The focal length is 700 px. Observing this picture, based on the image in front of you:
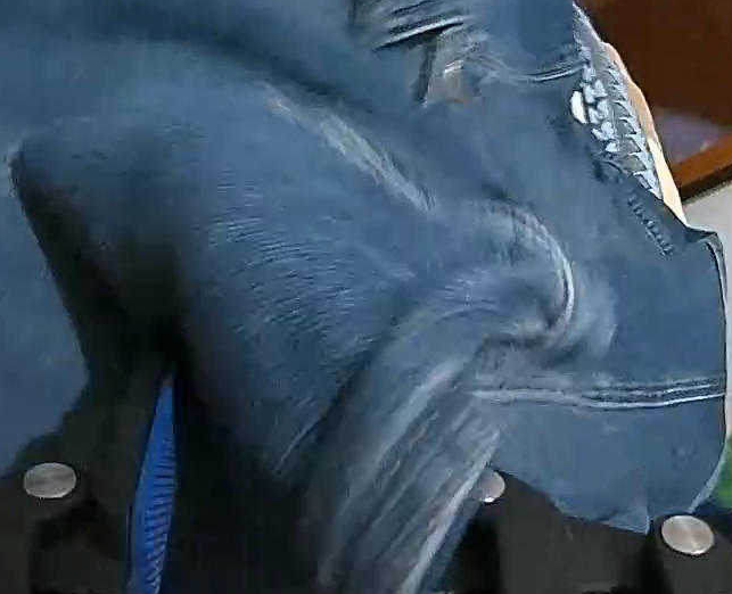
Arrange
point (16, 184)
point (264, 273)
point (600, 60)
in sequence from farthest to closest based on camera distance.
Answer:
1. point (600, 60)
2. point (16, 184)
3. point (264, 273)

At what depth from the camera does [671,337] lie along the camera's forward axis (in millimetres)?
334

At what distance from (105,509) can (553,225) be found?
0.251 meters

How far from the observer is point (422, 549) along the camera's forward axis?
8.4cm

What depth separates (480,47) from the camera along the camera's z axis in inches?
10.87

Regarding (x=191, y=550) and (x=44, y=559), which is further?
(x=191, y=550)

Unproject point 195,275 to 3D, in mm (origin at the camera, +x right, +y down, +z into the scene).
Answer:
(-28, -3, 115)

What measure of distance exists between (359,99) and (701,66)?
1.913 m

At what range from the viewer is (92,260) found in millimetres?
137

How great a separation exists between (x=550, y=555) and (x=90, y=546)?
5.4 cm

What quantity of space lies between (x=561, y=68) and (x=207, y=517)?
26.9cm

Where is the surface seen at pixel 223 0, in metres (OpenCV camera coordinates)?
(-0.040, -0.085, 0.185)

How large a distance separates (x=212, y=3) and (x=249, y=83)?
2.6 centimetres

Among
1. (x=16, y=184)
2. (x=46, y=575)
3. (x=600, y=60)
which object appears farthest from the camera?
(x=600, y=60)

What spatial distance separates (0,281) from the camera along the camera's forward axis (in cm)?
13.4

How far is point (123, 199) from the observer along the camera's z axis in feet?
0.427

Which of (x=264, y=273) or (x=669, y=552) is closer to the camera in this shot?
(x=669, y=552)

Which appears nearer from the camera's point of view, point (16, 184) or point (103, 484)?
point (103, 484)

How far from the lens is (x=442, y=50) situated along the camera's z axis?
24.9 centimetres

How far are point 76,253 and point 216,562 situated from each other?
75 mm

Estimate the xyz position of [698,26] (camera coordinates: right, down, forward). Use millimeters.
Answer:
(997, -731, 1770)

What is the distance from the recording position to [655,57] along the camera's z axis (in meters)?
1.876

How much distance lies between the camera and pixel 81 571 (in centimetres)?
7.2
